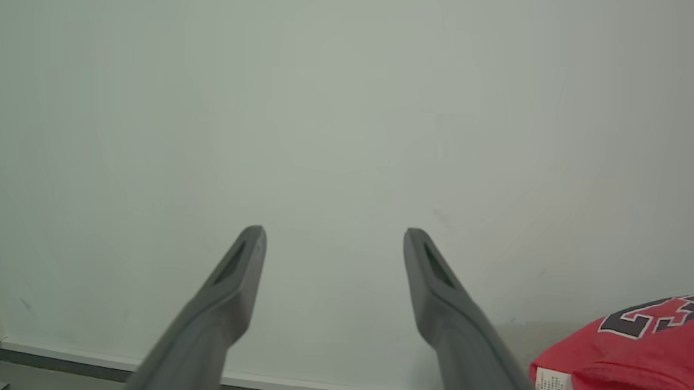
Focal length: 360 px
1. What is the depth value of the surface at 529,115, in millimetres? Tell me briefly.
About 504 mm from the camera.
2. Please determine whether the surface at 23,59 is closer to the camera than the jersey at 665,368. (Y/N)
N.
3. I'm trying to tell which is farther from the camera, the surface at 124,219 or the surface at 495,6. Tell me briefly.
Probably the surface at 124,219.
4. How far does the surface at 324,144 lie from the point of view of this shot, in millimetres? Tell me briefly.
559 mm, roughly.
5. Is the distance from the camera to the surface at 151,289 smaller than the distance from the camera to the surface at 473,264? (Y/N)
N.
